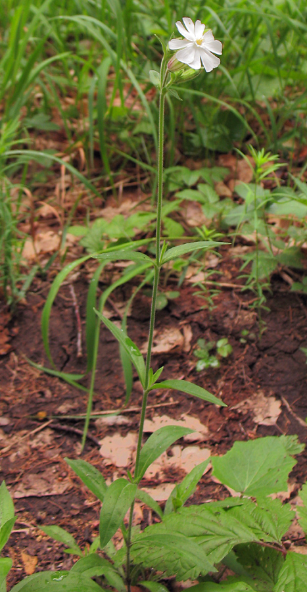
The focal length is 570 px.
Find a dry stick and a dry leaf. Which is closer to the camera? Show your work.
Dry stick: pixel (77, 322), depth: about 48.1 cm
Dry leaf: pixel (118, 449), depth: about 40.2 cm
Comparison: 40.2 < 48.1
Closer: dry leaf
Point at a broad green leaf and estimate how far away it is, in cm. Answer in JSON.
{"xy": [256, 466], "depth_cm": 35.2}
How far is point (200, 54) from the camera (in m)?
0.27
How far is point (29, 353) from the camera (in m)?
0.46
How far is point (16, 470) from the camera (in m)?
0.38
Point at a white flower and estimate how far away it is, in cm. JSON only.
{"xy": [196, 45], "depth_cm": 26.7}
